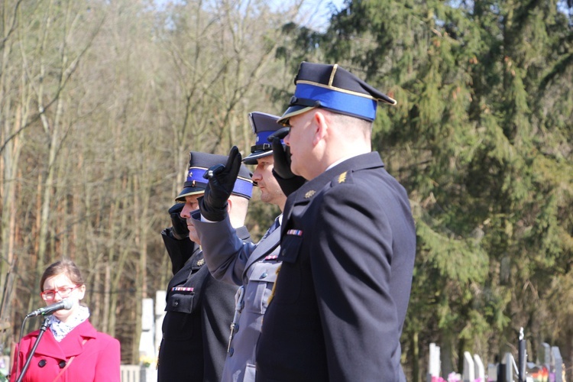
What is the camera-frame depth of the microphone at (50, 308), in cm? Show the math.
Opposite edges: (26, 315), (74, 302)
True size across the line of sight ~ 21.3 cm
Size in pixels = sqrt((74 - 26)**2 + (315 - 302)**2) = 50 px
Focal length ~ 1380 px
Depth = focal length * true size / size in pixels = 1380 * 21.3 / 50 = 587.9 cm
